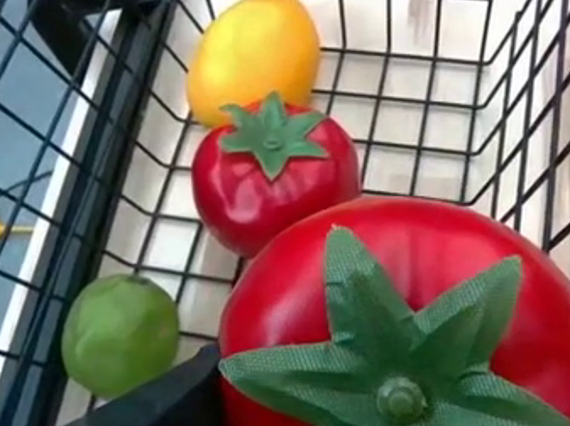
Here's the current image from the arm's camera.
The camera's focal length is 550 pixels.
- Which side of the image has the red tomato at (413, 381) in it, left or right?
- Right.
- After mirroring the image horizontally, which of the two has the smaller x coordinate, the green lime or the smaller tomato at (271, 169)?
- The smaller tomato.
- If the red tomato at (413, 381) rolls and bumps the green lime, does the green lime get pushed left or right as the camera sees it?
- Left.
- If someone denied that the smaller tomato at (271, 169) is farther from the camera than the red tomato at (413, 381), would they be wrong or right?
- Wrong.
- A horizontal line sweeps up the photo from the bottom edge. Which of the smaller tomato at (271, 169) or the red tomato at (413, 381) does it touch first?
- The red tomato.
- Considering only the red tomato at (413, 381) and the smaller tomato at (271, 169), is the red tomato at (413, 381) in the foreground or the background?
- The foreground.
